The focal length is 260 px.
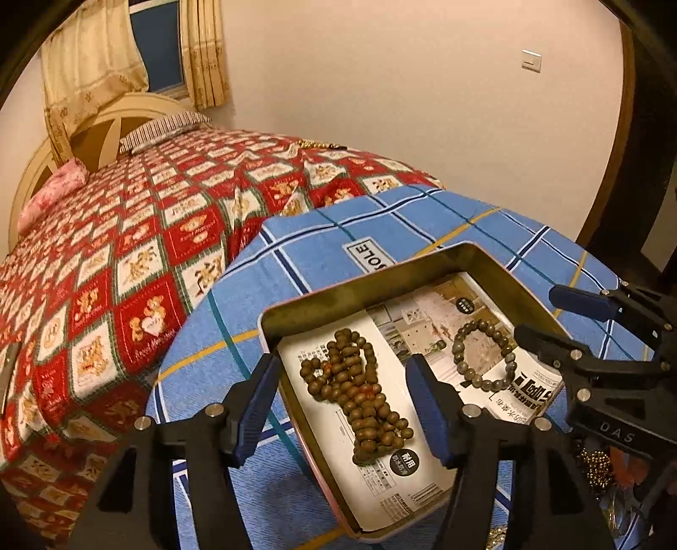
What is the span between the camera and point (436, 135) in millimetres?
1101

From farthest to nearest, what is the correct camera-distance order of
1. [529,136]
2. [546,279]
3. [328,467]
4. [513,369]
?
[529,136], [546,279], [513,369], [328,467]

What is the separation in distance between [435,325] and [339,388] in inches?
3.97

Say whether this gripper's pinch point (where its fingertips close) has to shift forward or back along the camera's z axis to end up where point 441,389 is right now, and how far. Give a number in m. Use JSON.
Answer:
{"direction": "back", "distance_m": 0.045}

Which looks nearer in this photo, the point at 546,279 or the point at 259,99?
the point at 546,279

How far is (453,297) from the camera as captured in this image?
0.227 meters

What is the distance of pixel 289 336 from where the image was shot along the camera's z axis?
0.193 meters

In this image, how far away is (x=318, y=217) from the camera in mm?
286

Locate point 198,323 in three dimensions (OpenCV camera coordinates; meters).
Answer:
(-0.124, 0.028, 0.201)

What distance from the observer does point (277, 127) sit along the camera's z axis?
1.956m

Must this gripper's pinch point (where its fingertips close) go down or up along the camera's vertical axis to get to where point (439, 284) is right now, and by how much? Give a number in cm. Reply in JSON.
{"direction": "up", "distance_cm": 4.2}

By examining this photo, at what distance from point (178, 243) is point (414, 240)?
29.8 cm

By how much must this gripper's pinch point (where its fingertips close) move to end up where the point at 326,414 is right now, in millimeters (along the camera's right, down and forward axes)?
(-10, 45, 25)

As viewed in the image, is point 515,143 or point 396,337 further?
point 515,143

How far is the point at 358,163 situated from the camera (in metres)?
0.471

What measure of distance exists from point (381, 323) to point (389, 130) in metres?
1.458

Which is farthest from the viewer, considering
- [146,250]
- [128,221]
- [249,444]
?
[128,221]

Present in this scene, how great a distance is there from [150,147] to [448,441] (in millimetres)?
1813

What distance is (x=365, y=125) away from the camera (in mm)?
1367

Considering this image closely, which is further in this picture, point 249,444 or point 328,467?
point 328,467

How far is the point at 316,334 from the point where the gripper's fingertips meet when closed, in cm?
7.1

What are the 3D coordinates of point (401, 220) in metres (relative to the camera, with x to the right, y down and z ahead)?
(0.074, -0.087, 0.303)

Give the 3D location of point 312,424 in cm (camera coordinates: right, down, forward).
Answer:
(-1.8, 8.4, 14.9)

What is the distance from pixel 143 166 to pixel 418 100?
132.6 centimetres

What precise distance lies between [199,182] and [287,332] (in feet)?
1.523

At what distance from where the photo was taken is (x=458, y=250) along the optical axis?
0.715 feet

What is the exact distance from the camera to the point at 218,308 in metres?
0.211
